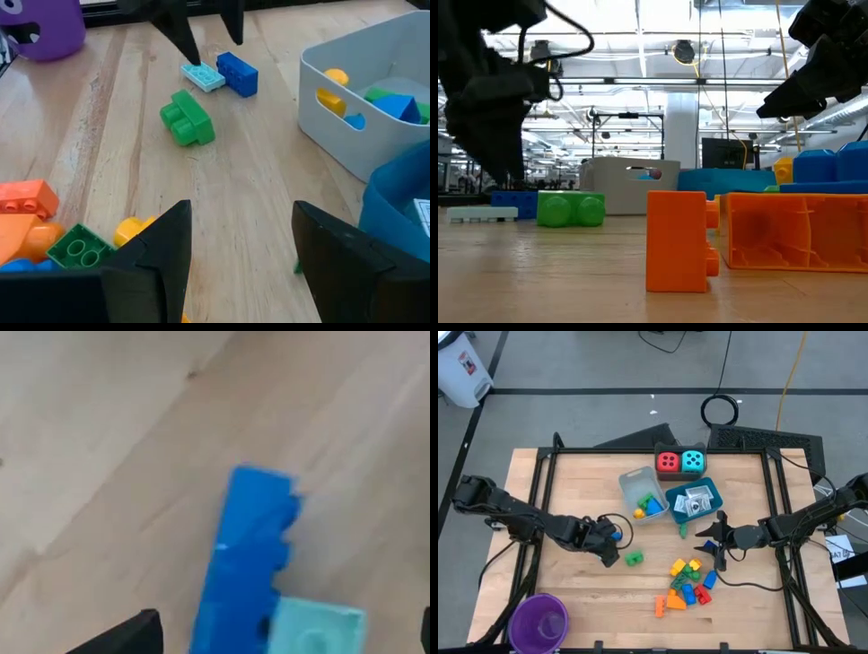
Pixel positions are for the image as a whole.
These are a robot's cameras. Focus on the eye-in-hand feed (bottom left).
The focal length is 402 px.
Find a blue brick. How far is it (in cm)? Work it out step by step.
Position in the image: (245, 570)
Opposite edges: (209, 563), (273, 578)
Apparent span = sqrt((273 - 209)^2 + (578 - 563)^2) = 66 px
Actual span: about 2.1 cm
Depth = focal length * actual span / apparent span = 402 * 2.1 / 66 = 12.8 cm
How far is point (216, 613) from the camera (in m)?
0.13
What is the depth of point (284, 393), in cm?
16.2
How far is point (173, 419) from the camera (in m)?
0.16
